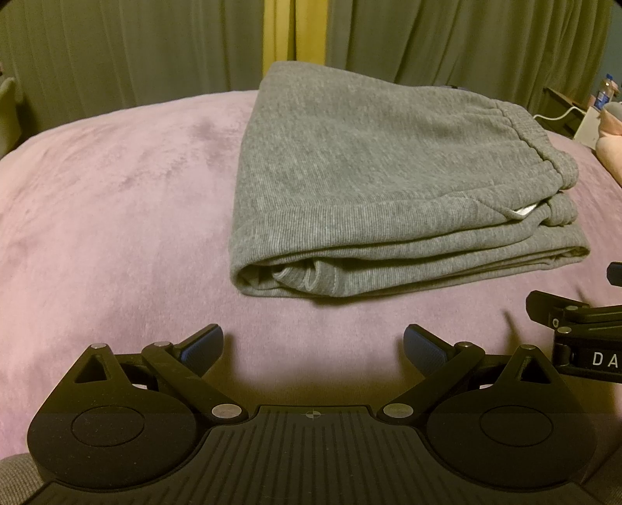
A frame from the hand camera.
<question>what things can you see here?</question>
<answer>folded grey fabric, pink bedding, curtains, a bottle, black gripper</answer>
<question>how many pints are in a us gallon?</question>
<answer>there are 8 pints in a us gallon.</answer>
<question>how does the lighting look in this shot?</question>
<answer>it's fairly dim with a warm yellowish tint, especially toward the edges.</answer>
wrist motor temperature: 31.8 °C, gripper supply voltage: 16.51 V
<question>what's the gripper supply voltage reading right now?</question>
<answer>the gripper supply voltage is 16.51 V.</answer>
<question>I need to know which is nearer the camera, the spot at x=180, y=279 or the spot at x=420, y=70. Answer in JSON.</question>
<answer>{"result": "spot at x=180, y=279"}</answer>
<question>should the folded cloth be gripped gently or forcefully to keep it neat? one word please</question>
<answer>gently</answer>
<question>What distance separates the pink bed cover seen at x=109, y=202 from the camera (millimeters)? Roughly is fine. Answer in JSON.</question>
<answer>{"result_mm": 237}</answer>
